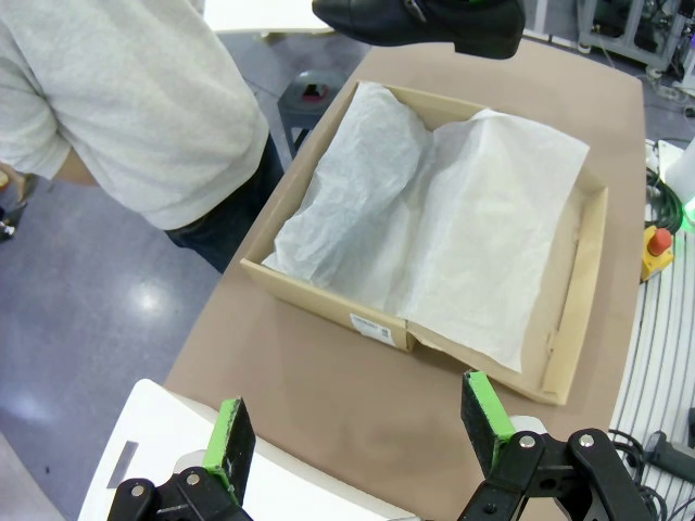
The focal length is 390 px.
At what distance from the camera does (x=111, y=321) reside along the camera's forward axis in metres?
1.767

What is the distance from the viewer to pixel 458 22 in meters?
0.358

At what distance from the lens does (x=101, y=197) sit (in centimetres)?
215.8

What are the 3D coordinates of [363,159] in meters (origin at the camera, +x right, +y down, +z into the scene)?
(0.020, -0.137, 0.489)

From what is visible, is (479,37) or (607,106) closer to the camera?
(479,37)

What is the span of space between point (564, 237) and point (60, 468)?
2.342 meters

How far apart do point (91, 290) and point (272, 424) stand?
191.7 centimetres

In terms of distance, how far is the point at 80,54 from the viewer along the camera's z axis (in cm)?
37.7

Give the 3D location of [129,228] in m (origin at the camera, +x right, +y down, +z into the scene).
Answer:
(-1.231, -0.217, 1.989)

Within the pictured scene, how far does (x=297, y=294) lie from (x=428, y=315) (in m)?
0.166

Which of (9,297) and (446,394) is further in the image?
(9,297)

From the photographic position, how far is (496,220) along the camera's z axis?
45.4 centimetres

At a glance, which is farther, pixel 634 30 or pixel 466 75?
pixel 634 30

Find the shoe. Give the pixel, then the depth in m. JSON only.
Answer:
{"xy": [418, 16], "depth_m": 0.370}

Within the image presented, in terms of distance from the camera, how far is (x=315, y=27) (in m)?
0.826

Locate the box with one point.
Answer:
(327,309)

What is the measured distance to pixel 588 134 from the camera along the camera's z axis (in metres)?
0.594

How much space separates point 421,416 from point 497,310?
16.1 cm

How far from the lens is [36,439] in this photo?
1.563 metres
